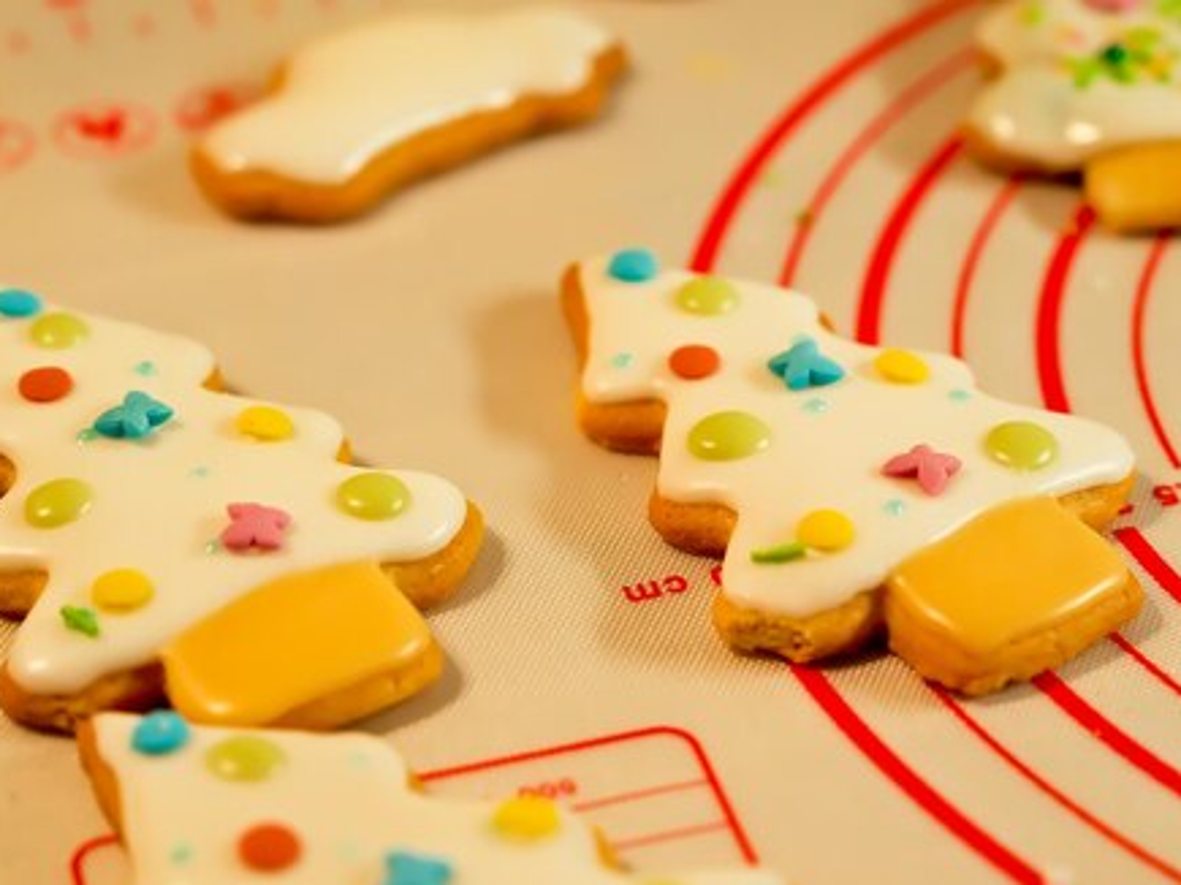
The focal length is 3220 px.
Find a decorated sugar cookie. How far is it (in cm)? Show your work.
Pixel: (853, 479)
Edge pixels: (566, 305), (1125, 620)
Apparent size = √((1125 - 566)² + (620 - 305)²) = 642 px
True size ≈ 8.8 cm
Depth = focal length · true size / apparent size = 3220 · 8.8 / 642 = 44.1 cm
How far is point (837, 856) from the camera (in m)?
0.406
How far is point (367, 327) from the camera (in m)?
0.493
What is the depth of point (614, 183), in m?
0.523
